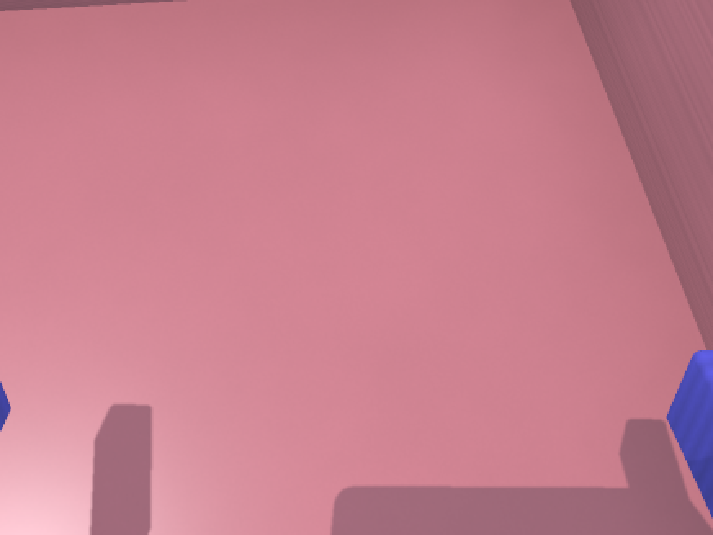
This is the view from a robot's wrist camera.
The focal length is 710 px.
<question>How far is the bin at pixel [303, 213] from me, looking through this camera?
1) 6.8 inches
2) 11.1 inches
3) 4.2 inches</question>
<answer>1)</answer>
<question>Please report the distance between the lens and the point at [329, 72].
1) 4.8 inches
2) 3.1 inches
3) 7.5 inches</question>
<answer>3)</answer>
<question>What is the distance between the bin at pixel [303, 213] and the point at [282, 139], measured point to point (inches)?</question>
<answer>0.8 inches</answer>
